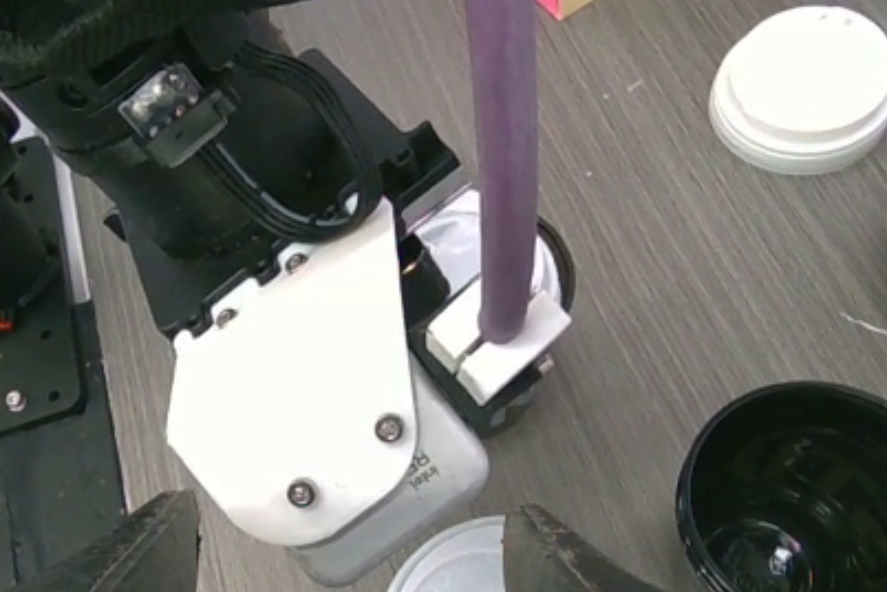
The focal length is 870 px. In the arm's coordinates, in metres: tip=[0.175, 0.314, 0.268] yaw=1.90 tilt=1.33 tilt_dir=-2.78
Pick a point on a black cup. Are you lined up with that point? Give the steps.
Black cup: pixel (824, 506)
Going straight down, the gripper lands at: (355, 540)
Offset right in the picture: about 0.156 m
Offset up in the picture: about 0.069 m
Picture right, in the arm's axes = (cos(yaw), sin(yaw)) = (cos(1.90), sin(1.90)) = (-0.323, 0.946)
Picture up, in the arm's axes = (-sin(yaw), cos(yaw)) = (-0.946, -0.323)
Move = offset right * picture right + offset up * picture up = 0.156 * (-0.323, 0.946) + 0.069 * (-0.946, -0.323) = (-0.116, 0.125) m
New position = tip + move = (0.175, 0.314) + (-0.116, 0.125) = (0.059, 0.439) m
Length of the move = sqrt((-0.116)^2 + 0.125^2) = 0.171 m
Lined up (within 0.02 m)? 0.171 >= 0.02, so no
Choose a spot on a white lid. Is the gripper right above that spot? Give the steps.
White lid: pixel (804, 100)
Going straight down, the gripper lands at: (355, 540)
Offset right in the picture: about 0.198 m
Offset up in the picture: about 0.291 m
Picture right, in the arm's axes = (cos(yaw), sin(yaw)) = (cos(1.90), sin(1.90)) = (-0.323, 0.946)
Picture up, in the arm's axes = (-sin(yaw), cos(yaw)) = (-0.946, -0.323)
Move = offset right * picture right + offset up * picture up = 0.198 * (-0.323, 0.946) + 0.291 * (-0.946, -0.323) = (-0.339, 0.093) m
New position = tip + move = (0.175, 0.314) + (-0.339, 0.093) = (-0.164, 0.407) m
Length of the move = sqrt((-0.339)^2 + 0.093^2) = 0.352 m
Lined up (within 0.02 m)? 0.352 >= 0.02, so no
